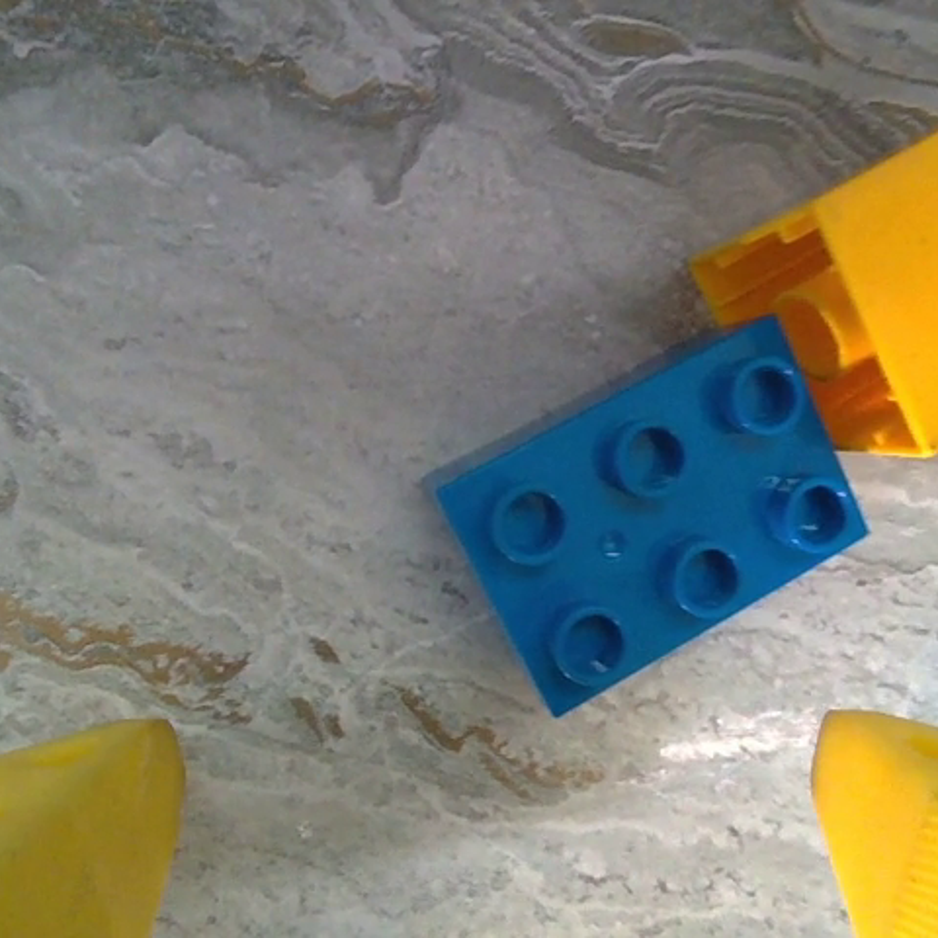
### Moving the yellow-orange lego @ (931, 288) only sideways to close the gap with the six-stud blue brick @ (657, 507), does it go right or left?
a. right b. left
b

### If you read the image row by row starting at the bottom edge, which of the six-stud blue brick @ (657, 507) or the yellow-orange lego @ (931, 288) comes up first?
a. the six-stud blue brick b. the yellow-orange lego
a

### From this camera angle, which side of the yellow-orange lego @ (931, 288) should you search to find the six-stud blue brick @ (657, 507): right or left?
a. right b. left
b

